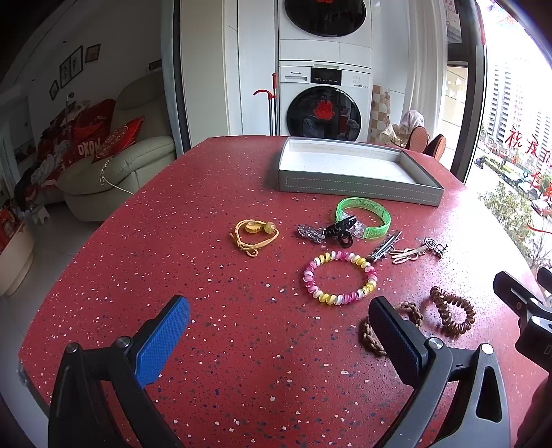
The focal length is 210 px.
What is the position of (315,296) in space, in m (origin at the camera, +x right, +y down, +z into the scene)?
(0.032, 0.053, 0.177)

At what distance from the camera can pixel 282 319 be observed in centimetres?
16.6

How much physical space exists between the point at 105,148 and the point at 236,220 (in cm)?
152.5

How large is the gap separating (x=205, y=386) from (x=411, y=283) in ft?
0.692

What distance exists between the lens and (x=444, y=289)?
17.4cm

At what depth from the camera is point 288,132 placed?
1.316 metres

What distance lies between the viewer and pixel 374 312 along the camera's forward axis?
0.324 feet

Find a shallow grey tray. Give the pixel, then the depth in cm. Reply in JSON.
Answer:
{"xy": [359, 188], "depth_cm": 30.3}

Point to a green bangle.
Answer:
[376,210]

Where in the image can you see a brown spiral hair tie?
[452,312]

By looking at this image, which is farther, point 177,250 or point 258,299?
point 177,250

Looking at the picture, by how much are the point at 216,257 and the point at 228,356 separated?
0.359 ft

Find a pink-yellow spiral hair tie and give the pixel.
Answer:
(340, 281)

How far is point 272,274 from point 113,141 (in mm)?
1587

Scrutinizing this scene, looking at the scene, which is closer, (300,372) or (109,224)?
(300,372)

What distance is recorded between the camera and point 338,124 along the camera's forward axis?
1219 mm

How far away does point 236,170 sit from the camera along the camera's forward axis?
0.401 meters

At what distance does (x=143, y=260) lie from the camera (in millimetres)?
217

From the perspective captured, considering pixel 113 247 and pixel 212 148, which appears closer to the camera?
pixel 113 247

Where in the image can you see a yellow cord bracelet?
(254,234)

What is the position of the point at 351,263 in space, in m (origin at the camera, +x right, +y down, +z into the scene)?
(0.076, 0.029, 0.211)

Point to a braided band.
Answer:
[371,336]

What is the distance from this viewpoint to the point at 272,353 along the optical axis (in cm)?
14.3
